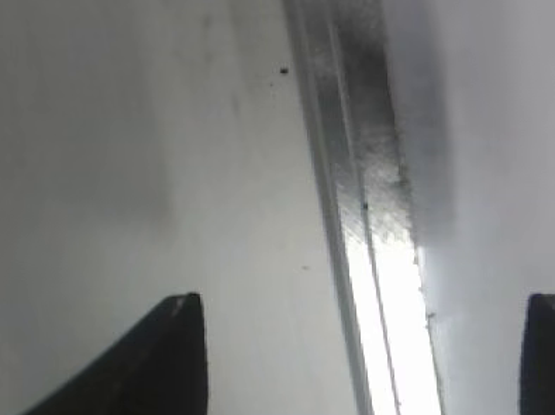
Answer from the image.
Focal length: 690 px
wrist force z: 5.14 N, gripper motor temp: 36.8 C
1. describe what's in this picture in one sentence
A blurry close-up shows a shiny grey metal strip running from top to bottom between pale surfaces with small dark specks, and dark gripper tips at the lower left and right edges.
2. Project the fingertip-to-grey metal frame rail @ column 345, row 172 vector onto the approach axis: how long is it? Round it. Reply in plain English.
Around 5 cm to go.
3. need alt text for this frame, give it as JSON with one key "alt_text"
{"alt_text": "Blurry close-up of a shiny metal strip running between pale grey surfaces, with dark gripper fingertips at the lower edges"}
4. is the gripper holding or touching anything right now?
No, nothing is visible between the two dark fingers that looks held or touched.
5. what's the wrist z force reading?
5.14 N
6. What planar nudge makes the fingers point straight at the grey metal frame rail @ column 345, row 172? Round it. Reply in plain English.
It needs 0 cm left and 1 cm up.
